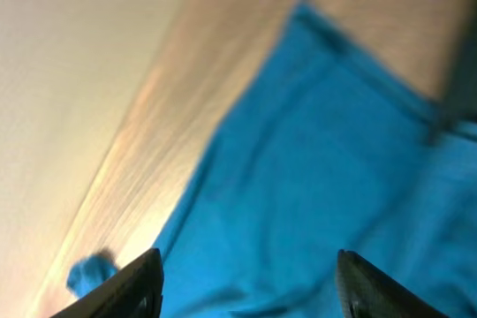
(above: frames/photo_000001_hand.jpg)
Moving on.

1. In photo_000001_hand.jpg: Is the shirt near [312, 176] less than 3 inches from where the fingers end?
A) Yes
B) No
B
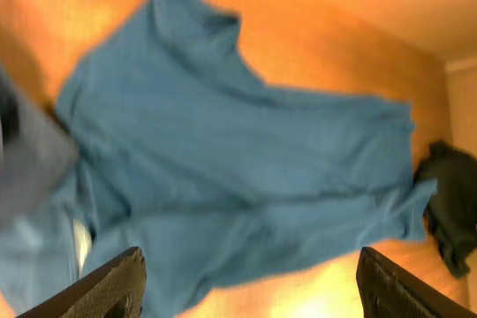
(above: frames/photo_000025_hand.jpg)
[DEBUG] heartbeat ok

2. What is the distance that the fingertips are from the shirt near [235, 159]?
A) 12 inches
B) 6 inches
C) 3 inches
A
